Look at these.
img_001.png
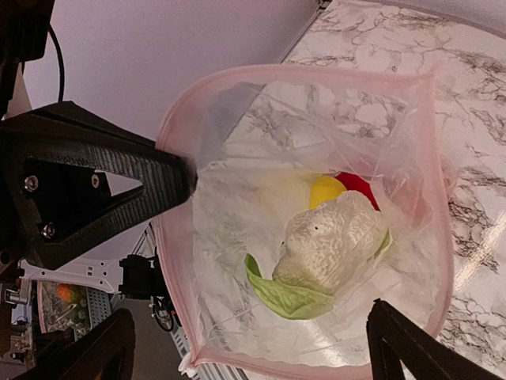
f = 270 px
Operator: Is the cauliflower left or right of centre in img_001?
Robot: Right.
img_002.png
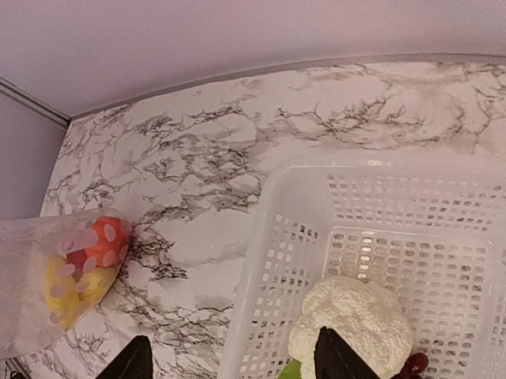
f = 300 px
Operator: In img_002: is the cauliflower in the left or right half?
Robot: Right.
